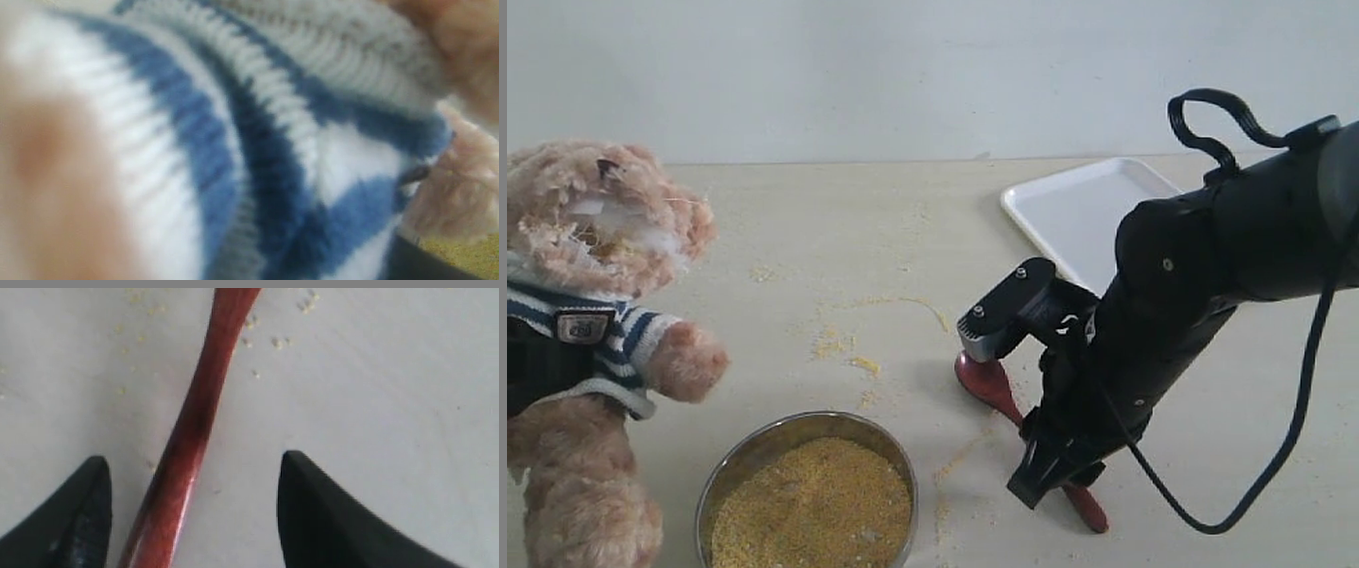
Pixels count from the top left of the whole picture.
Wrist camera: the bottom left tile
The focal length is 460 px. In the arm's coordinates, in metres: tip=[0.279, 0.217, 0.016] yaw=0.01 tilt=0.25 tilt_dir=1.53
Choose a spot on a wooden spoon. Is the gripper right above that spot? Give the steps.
Wooden spoon: at (220, 337)
Spot straight below the gripper: (190, 465)
Error right in the picture ≈ 0.007 m
Error up in the picture ≈ 0.038 m
Picture right, in the arm's axes = (cos(yaw), sin(yaw)) = (cos(0.01), sin(0.01)) = (1.000, 0.010)
Picture up, in the arm's axes = (-sin(yaw), cos(yaw)) = (-0.010, 1.000)
Move = error right × picture right + error up × picture up = 0.007 × (1.000, 0.010) + 0.038 × (-0.010, 1.000) = (0.007, 0.038) m
Target = tip + move = (0.279, 0.217) + (0.007, 0.038) = (0.286, 0.255) m
Distance to move = √(0.007² + 0.038²) = 0.039 m
Lined up (within 0.02 m)? 0.039 ≥ 0.02, so no
